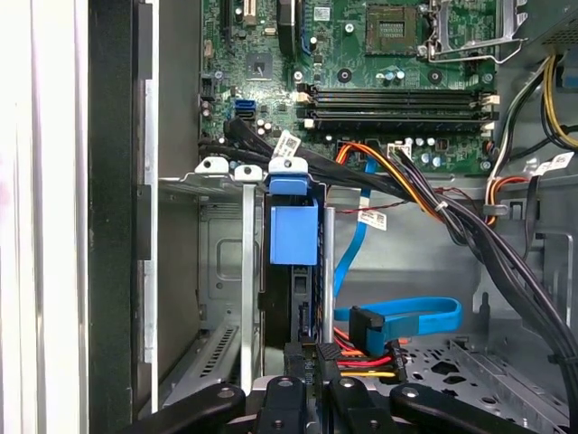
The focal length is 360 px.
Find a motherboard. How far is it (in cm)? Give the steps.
Position in the image: (334, 72)
Endpoints: (200, 87), (495, 87)
Size in the image = 495 − 200 = 295 px
Real size ≈ 24.6 cm
Depth = focal length × real size / size in the image = 360 × 24.6 / 295 = 30.0 cm
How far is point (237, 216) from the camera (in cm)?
31.8
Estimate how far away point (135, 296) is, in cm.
15.0
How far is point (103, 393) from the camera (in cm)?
14.8
